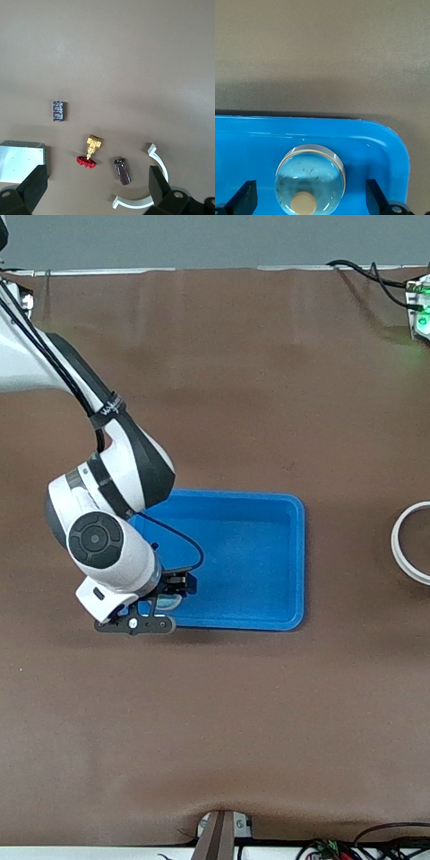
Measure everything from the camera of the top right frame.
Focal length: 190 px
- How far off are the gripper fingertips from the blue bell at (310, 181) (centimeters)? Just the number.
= 2.7
